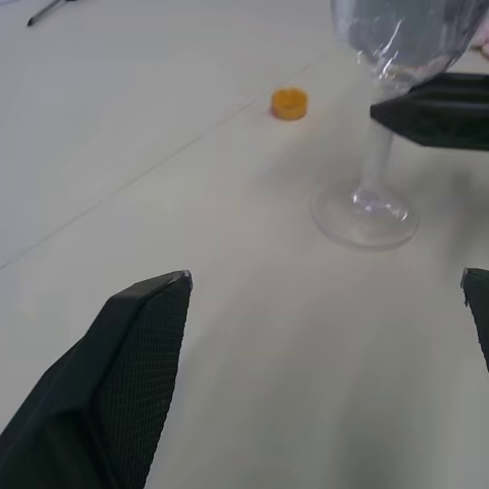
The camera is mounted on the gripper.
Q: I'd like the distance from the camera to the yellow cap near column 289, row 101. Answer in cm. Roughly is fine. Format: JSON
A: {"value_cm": 34}
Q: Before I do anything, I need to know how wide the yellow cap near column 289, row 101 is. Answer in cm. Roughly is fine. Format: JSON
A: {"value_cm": 3}
